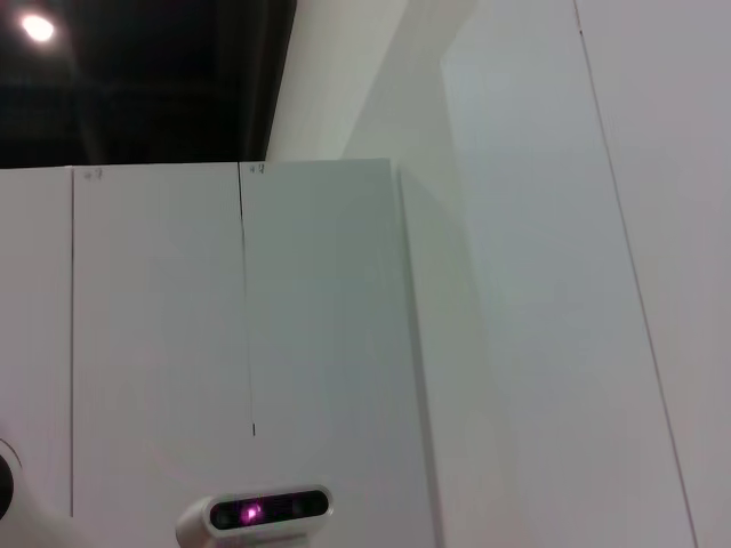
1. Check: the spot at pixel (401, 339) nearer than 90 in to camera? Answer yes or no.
yes
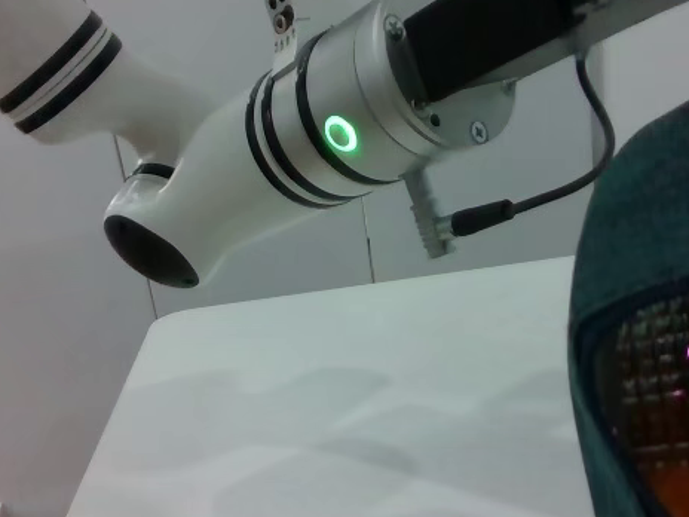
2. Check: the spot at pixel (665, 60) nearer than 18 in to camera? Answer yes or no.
no
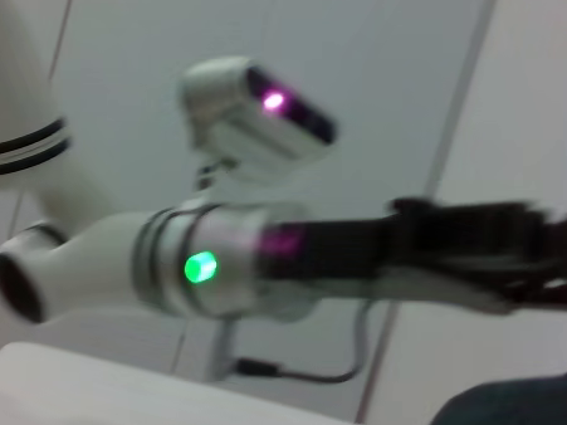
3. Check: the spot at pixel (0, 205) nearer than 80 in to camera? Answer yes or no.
yes
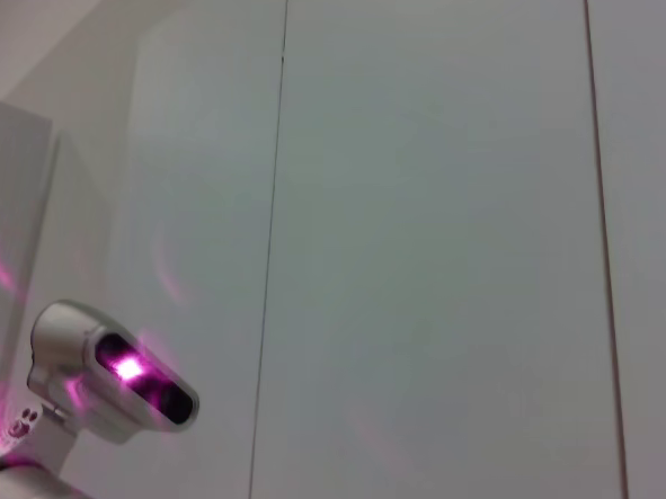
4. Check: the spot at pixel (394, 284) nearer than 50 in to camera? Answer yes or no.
yes
